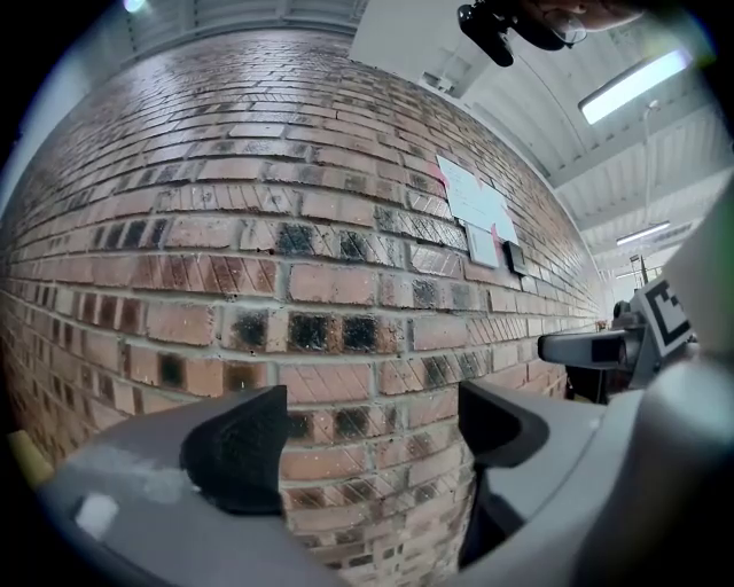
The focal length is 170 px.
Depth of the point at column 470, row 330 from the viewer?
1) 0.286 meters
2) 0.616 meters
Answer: 1) 0.286 meters
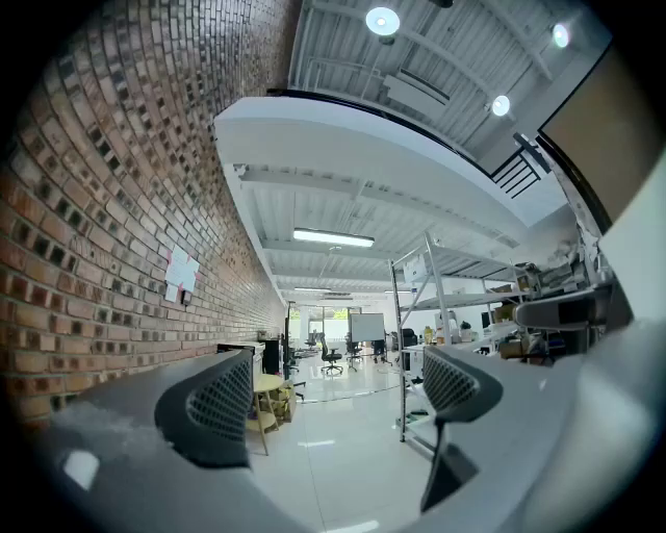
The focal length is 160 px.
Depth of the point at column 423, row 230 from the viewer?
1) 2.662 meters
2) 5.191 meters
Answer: 1) 2.662 meters
